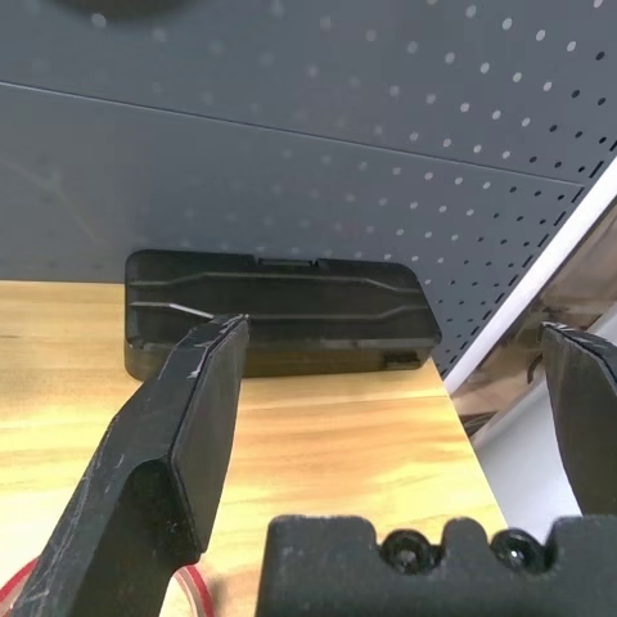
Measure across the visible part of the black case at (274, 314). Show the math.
Real span: about 19.4 cm
Opposite edges: (125, 314), (432, 314)
Apparent span = 432 - 125 = 307 px
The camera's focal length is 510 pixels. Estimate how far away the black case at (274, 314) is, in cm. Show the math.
Depth = focal length * real span / apparent span = 510 * 19.4 / 307 = 32.2 cm
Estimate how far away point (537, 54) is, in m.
0.291
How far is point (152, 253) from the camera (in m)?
0.311
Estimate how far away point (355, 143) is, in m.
0.296
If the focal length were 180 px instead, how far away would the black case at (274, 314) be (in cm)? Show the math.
Depth = focal length * real span / apparent span = 180 * 19.4 / 307 = 11.4 cm
